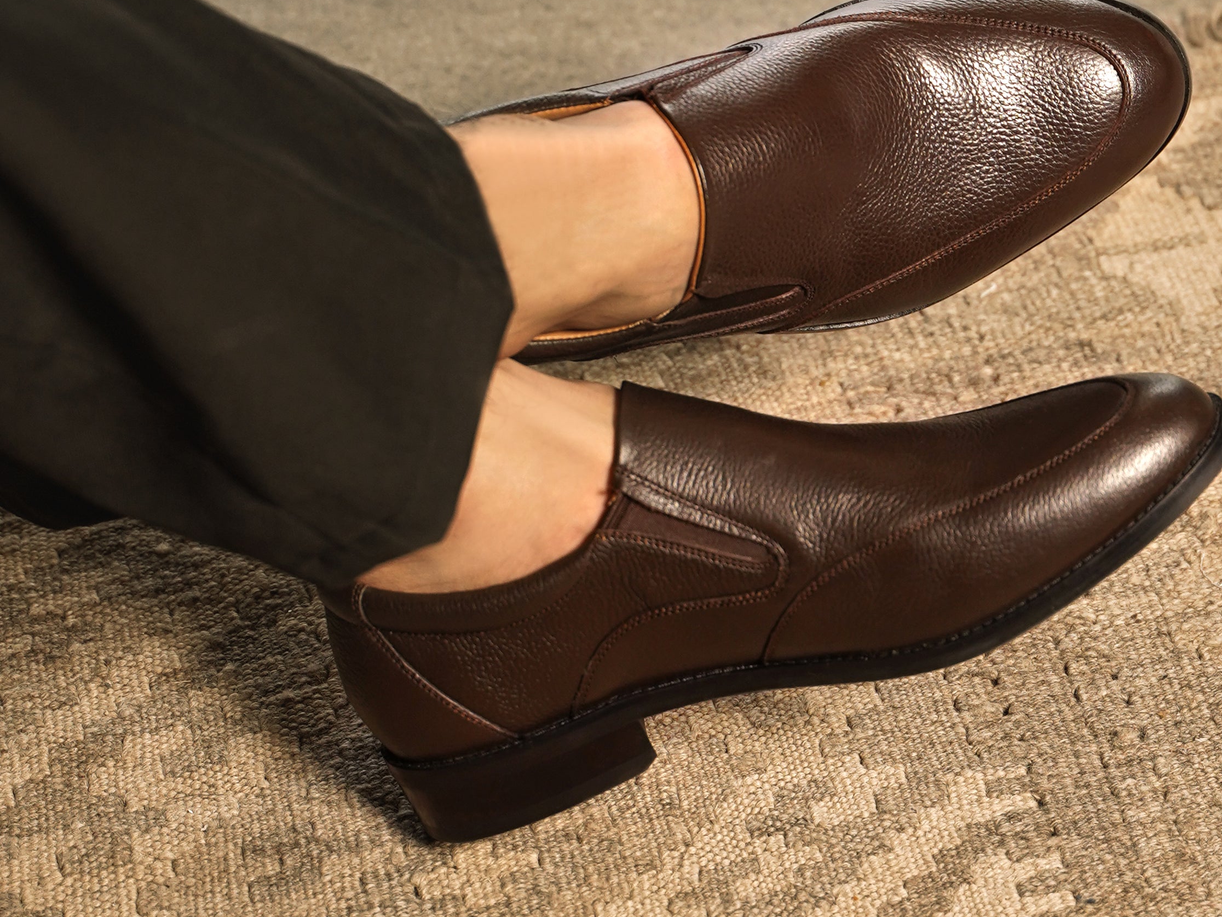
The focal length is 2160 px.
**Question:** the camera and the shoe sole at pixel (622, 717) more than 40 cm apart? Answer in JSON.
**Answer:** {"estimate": true}

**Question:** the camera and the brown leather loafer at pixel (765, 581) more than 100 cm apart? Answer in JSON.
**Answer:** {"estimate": false}

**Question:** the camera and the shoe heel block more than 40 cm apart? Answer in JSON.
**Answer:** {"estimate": true}

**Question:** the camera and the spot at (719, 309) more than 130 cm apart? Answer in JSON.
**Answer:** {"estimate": false}

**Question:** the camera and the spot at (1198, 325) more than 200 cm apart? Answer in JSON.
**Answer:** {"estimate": false}

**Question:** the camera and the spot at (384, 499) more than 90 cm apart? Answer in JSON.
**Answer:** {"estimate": false}

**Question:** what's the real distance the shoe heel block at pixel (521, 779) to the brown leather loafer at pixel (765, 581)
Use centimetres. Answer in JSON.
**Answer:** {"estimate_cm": 9.6}

